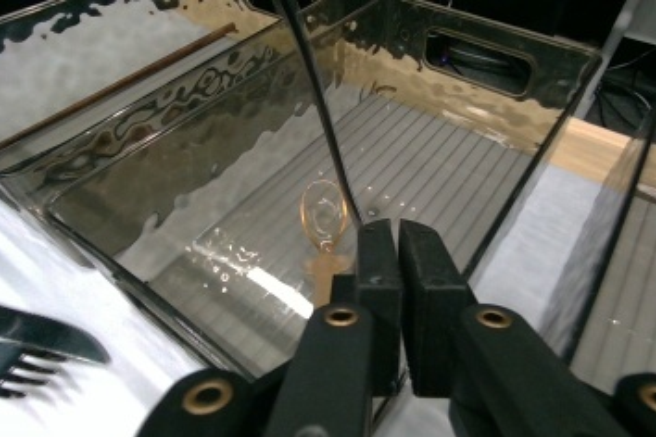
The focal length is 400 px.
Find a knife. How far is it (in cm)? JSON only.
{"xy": [30, 328], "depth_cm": 20.3}
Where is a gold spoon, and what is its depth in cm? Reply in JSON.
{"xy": [323, 206], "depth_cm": 25.6}
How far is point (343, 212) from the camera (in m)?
0.251
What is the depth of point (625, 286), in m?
0.220
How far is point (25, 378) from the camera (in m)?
0.191
